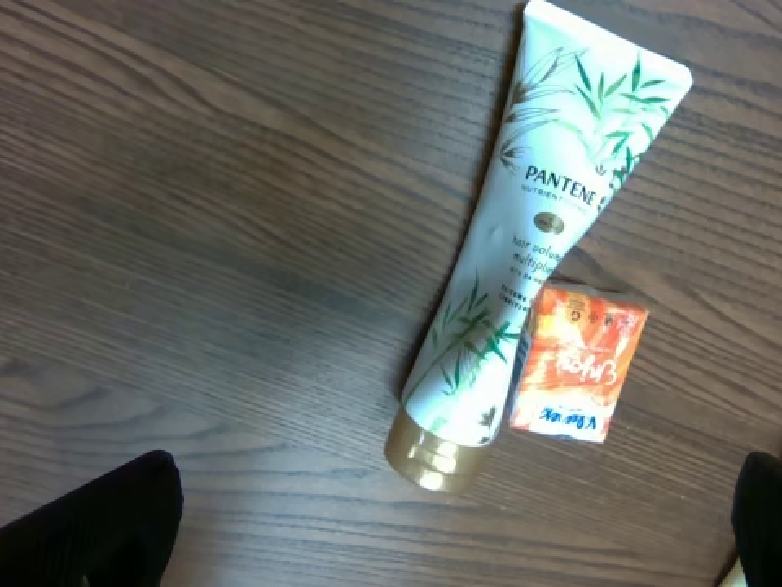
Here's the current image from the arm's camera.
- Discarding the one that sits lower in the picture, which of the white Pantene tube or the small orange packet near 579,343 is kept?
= the white Pantene tube
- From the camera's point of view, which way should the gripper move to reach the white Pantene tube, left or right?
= right
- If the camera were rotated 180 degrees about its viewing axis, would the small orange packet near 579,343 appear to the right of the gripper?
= no
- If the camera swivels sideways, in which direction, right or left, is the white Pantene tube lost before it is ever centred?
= left
